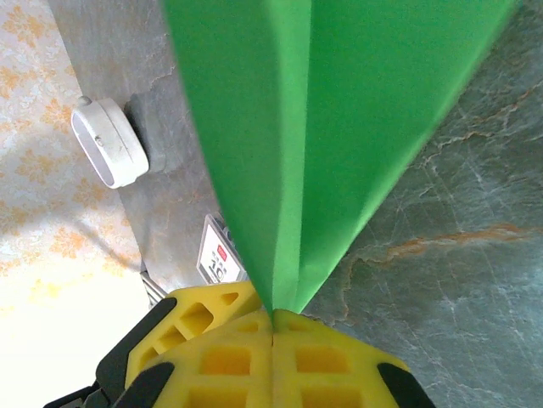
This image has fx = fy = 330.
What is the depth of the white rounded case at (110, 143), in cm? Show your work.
Real size ≈ 9.6 cm
Endpoints: (84, 97), (132, 182)
Apparent size = √((132 − 84)² + (182 − 97)²) = 98 px
Depth = focal length × real size ÷ apparent size = 330 × 9.6 ÷ 98 = 32.3 cm
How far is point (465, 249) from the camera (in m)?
0.113
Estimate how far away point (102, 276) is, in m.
0.624
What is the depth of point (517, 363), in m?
0.113
